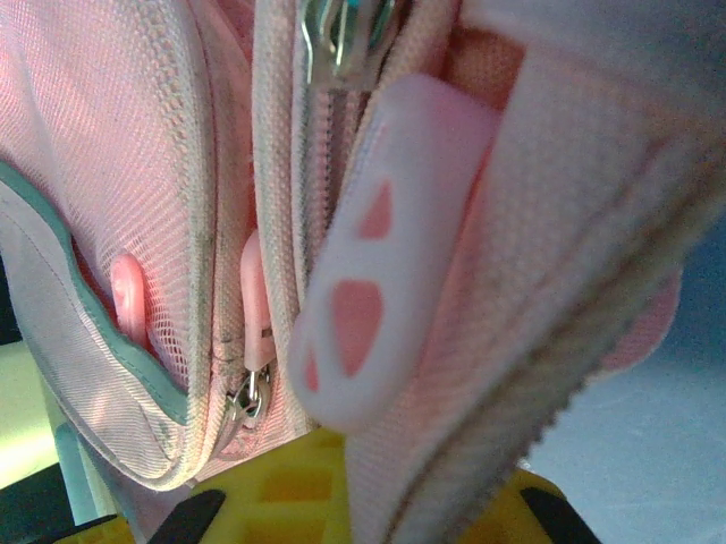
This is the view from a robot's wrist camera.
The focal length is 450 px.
Which is nearest the camera out of the point at 191,61 and the point at 386,339? Return JSON. Answer: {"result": "point at 386,339"}
Distance of the point at 184,330 from the lens in centimetres? Return JSON. Answer: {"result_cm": 12.5}
For this image, determine the depth of the point at 660,483. I need it in centimetres. Return JSON. Answer: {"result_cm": 10.3}
please estimate depth for the point at 133,51
I need it in centimetres. Return JSON. Answer: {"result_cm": 10.4}
Depth reading at the point at 589,509 in centimetres? Return JSON. Answer: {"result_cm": 11.6}
Checking: how far is the point at 307,161 from my camera right now in centimetres? Return JSON. Answer: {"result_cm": 8.1}
